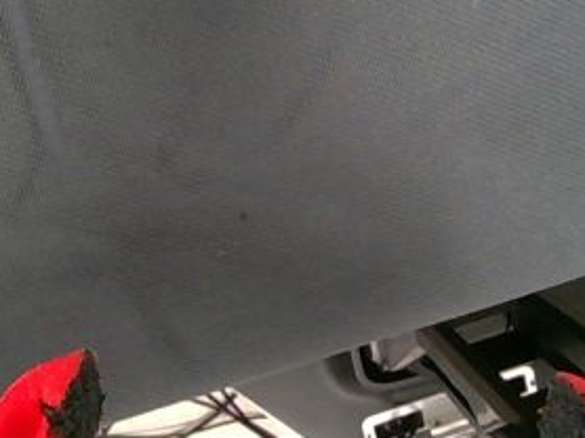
What's the range from the camera to the spot at pixel 253,144? Measure in m. Tell me briefly. Depth: 0.164 m.
What's the range from the camera to the spot at pixel 93,74? Measure in m. Tell me briefly. Depth: 0.150 m.
What's the range from the camera to the spot at pixel 182,367? Measure in m. Tell me briefly. Depth: 0.183 m.
What's the range from the camera to the spot at pixel 38,180? Measure in m. Tell me briefly. Depth: 0.156 m.
